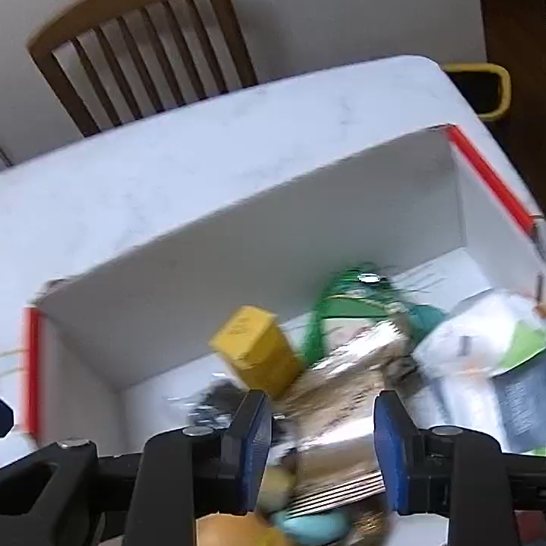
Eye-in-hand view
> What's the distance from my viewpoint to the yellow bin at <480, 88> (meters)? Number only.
1.305
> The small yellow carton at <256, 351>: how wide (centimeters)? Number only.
3.5
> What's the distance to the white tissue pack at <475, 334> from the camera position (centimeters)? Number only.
27.7
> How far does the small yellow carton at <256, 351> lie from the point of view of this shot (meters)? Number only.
0.293
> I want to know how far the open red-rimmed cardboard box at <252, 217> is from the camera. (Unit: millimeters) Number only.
327
